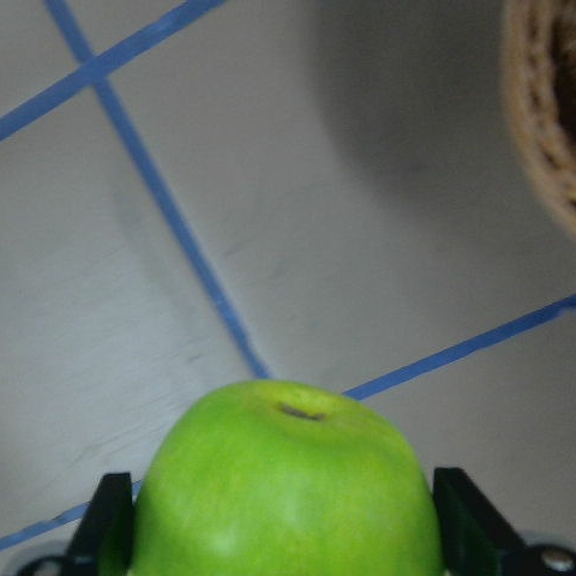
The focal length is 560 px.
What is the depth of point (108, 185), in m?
0.306
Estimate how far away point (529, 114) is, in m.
0.219
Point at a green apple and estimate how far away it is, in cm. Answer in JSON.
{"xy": [280, 479], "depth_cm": 13.5}
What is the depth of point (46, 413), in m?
0.361
